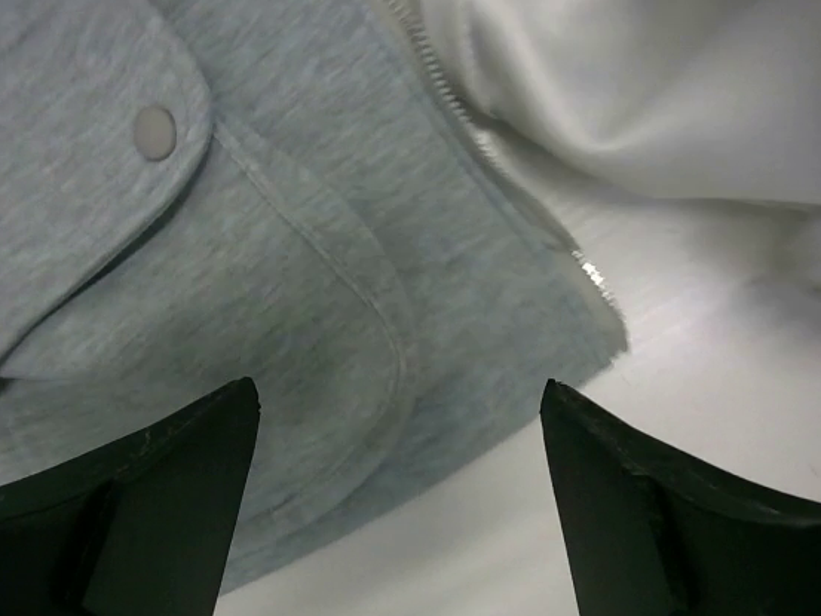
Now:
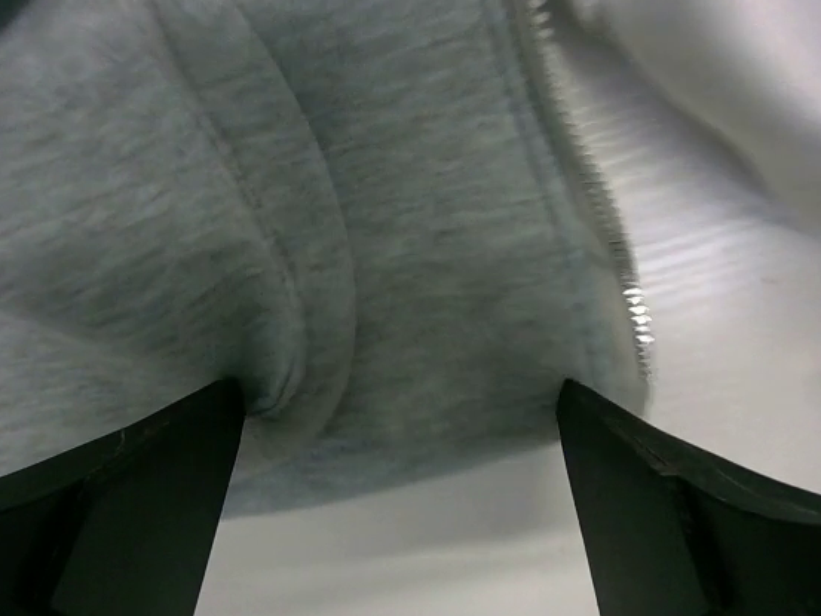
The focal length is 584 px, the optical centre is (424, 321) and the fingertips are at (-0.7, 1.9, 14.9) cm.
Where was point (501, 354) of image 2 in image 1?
[515, 331]
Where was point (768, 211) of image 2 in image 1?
[645, 202]
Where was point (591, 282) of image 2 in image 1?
[554, 263]
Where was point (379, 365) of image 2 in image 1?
[437, 368]
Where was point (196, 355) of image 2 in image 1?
[315, 390]
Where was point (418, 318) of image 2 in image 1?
[453, 325]
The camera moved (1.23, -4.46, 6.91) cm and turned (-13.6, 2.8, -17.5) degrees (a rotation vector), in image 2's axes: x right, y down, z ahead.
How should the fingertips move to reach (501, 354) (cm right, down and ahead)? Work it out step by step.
In image 1: (515, 331)
Lens distortion: small
Corrected for the turn = (515, 331) rotated by (13.6, -2.8, 17.5) degrees = (502, 216)
Shift in y = 216 - 354 = -138 px
Pixels from centre = 216 - 321 = -105 px
Depth = (focal length * move down - pixels from centre * move ahead) / shift = (584 * (-4.46) - (-105) * 6.91) / (-138) = (-2604.64 - (-725.55)) / (-138) = -1879.09 / (-138) = 13.6 cm
Right of the camera = (x - centre x) * depth / focal length = (501 - 424) * 13.6 / 584 = 1.8 cm
Down from the camera = (y - centre y) * depth / focal length = (354 - 321) * 13.6 / 584 = 0.8 cm
From the fingertips = (right, down, depth) - fingertips = (1.8, 0.8, 13.6) - (-0.7, 1.9, 14.9) = (2.5, -1.1, -1.3) cm
Between the fingers? maybe
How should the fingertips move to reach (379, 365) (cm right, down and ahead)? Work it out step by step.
In image 1: (437, 368)
Lens distortion: small
Corrected for the turn = (437, 368) rotated by (13.6, -2.8, 17.5) degrees = (415, 228)
Shift in y = 228 - 365 = -137 px
Pixels from centre = 228 - 321 = -93 px
Depth = (focal length * move down - pixels from centre * move ahead) / shift = (584 * (-4.46) - (-93) * 6.91) / (-137) = (-2604.64 - (-642.63)) / (-137) = -1962.01 / (-137) = 14.3 cm
Right of the camera = (x - centre x) * depth / focal length = (379 - 424) * 14.3 / 584 = -1.1 cm
Down from the camera = (y - centre y) * depth / focal length = (365 - 321) * 14.3 / 584 = 1.1 cm
From the fingertips = (right, down, depth) - fingertips = (-1.1, 1.1, 14.3) - (-0.7, 1.9, 14.9) = (-0.4, -0.8, -0.6) cm
Between the fingers? yes
